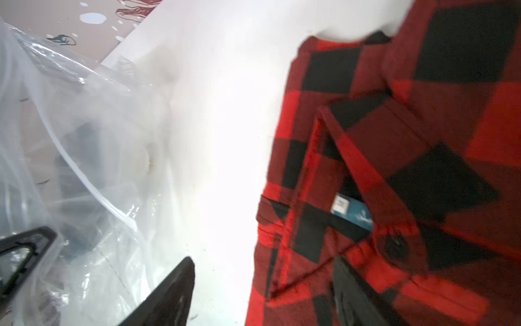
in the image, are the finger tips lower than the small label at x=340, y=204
Yes
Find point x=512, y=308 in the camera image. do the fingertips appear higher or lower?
Higher
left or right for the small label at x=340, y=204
Right
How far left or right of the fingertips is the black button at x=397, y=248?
Right: 0.084 m
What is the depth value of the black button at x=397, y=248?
0.113 m
